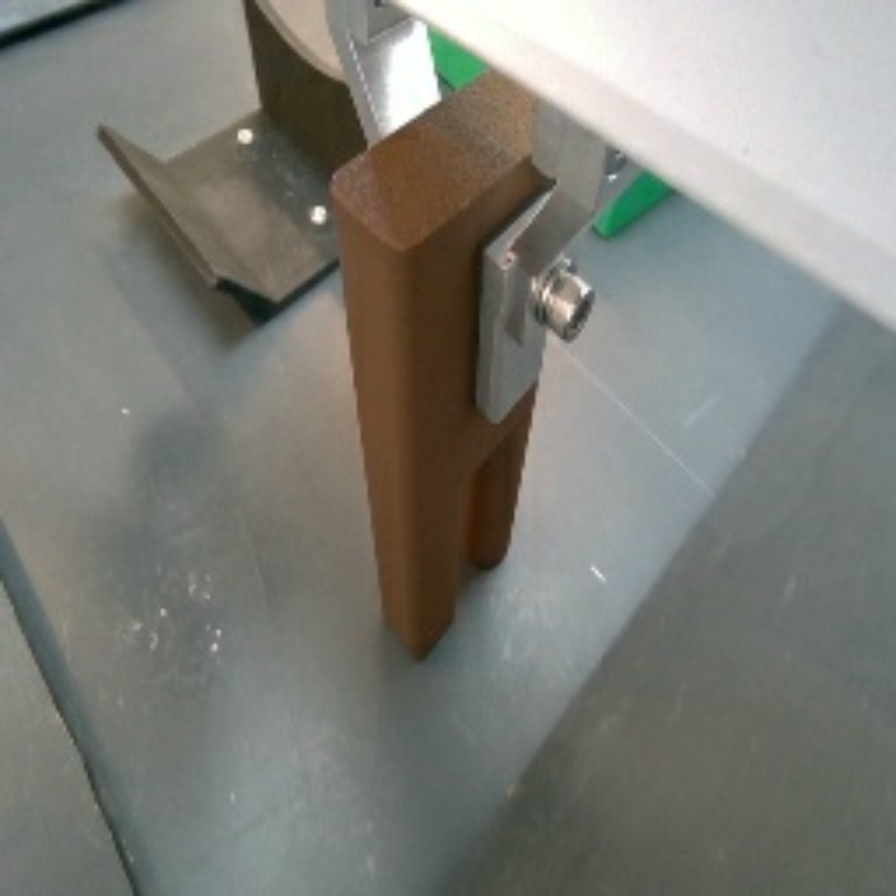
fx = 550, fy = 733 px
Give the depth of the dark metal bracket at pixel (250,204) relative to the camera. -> Approx. 31.9 cm.
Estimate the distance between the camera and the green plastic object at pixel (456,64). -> Approx. 38.2 cm.
